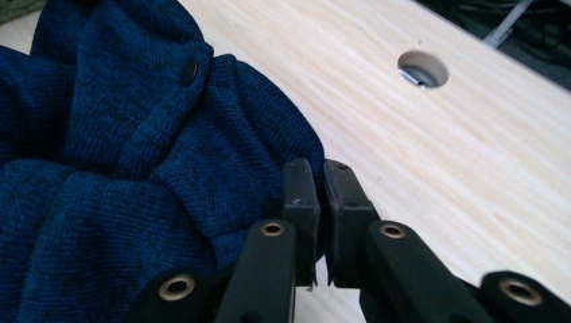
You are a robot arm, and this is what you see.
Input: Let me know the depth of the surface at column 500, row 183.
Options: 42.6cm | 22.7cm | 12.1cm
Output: 22.7cm
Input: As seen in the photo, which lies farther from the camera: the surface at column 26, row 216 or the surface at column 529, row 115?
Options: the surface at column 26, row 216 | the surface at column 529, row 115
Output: the surface at column 529, row 115
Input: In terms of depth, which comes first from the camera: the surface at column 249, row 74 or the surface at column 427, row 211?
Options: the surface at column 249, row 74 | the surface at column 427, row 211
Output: the surface at column 249, row 74
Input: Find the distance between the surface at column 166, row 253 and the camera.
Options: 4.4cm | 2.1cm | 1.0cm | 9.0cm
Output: 9.0cm
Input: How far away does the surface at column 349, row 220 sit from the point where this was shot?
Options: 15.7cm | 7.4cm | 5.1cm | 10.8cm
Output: 7.4cm
